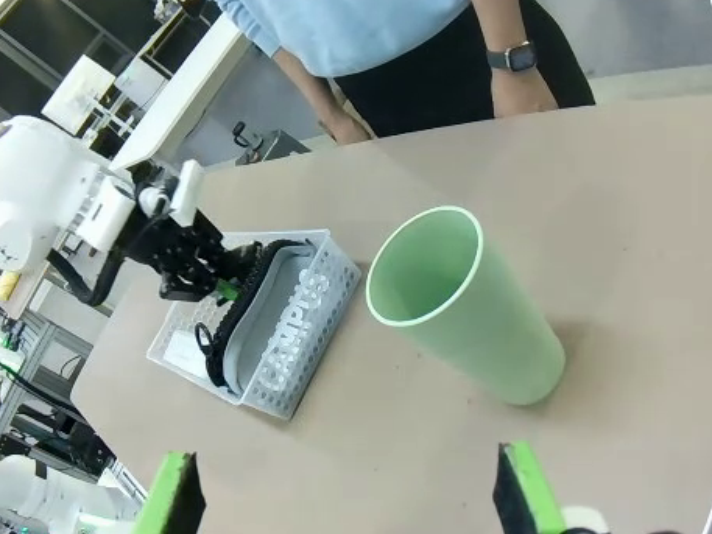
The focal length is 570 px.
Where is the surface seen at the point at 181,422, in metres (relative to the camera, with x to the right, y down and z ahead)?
(-0.239, 0.214, 0.733)

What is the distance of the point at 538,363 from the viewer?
0.381 m

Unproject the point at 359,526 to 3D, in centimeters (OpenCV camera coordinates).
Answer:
(0.5, 22.6, 45.6)

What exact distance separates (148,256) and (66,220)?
105 mm

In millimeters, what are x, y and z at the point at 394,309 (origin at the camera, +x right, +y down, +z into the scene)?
(25, 27, 367)

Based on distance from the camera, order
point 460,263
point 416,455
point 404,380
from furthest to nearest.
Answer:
1. point 404,380
2. point 416,455
3. point 460,263

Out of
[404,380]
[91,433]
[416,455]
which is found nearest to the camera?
[416,455]

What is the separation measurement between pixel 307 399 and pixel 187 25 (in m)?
5.844

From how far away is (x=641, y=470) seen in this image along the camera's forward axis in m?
0.330

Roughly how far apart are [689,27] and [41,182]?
198.2 cm

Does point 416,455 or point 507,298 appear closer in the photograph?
point 507,298

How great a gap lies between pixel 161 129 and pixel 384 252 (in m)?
1.696

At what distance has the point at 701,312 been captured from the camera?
35.7cm

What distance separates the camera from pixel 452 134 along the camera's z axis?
67.1cm

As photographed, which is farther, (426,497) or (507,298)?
(426,497)

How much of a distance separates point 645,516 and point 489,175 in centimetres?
38.0

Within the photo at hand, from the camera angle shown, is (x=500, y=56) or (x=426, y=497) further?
(x=500, y=56)

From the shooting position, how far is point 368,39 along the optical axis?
2.363ft

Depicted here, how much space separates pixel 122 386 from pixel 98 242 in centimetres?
47.0

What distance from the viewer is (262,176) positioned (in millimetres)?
980

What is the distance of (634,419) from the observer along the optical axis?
1.159 ft

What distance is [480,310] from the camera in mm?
321

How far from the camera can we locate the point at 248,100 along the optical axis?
12.967ft
